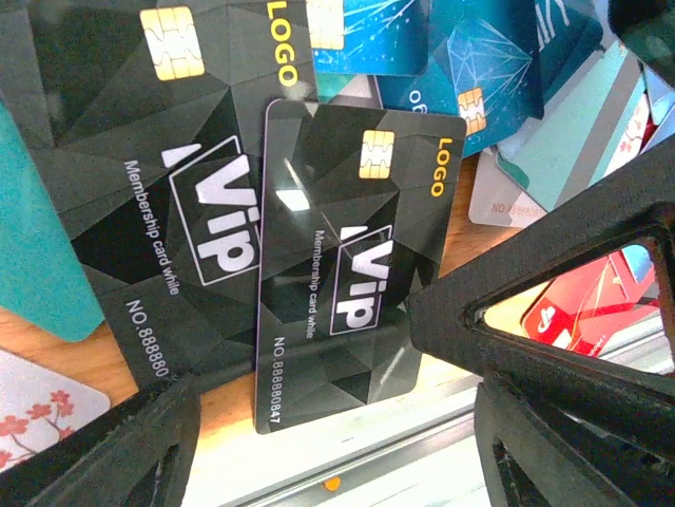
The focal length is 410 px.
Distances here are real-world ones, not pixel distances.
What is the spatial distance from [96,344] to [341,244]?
0.057 m

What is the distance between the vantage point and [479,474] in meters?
0.163

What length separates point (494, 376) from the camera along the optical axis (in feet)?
0.302

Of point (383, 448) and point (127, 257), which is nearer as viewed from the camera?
point (127, 257)

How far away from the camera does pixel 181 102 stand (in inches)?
2.93

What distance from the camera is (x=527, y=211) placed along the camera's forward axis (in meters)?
0.134

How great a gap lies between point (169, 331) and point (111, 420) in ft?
0.070

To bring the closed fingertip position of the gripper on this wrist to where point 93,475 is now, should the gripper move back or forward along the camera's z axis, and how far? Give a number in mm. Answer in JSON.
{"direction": "back", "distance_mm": 34}

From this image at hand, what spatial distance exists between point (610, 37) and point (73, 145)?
158 mm

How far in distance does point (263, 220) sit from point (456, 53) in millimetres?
63

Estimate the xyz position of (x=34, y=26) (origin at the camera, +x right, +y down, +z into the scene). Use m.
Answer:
(-0.046, -0.034, 0.062)

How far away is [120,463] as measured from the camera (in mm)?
69

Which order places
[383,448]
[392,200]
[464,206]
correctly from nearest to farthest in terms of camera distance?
1. [392,200]
2. [464,206]
3. [383,448]

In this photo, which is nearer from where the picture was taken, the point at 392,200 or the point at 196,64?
the point at 196,64

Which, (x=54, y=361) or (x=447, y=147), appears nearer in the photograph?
(x=54, y=361)

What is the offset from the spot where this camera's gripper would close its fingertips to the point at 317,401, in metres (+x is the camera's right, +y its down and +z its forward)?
(-0.005, 0.008, 0.019)

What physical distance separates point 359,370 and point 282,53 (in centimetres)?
8.3

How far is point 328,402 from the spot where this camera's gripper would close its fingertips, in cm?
2.3

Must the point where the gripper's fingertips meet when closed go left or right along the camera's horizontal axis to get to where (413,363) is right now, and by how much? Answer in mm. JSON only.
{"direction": "right", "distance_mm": 24}

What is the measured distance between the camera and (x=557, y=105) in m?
0.128

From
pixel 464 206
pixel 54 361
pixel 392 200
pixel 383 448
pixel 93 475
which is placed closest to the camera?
pixel 93 475

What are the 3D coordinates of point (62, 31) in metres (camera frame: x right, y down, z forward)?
(-0.042, -0.034, 0.064)

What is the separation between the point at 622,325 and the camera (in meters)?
0.184

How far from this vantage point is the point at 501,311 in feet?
0.473

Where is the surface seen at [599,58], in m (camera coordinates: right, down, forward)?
(0.087, -0.063, 0.134)

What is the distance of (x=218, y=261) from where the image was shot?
3.42 inches

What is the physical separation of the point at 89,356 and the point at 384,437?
0.361 feet
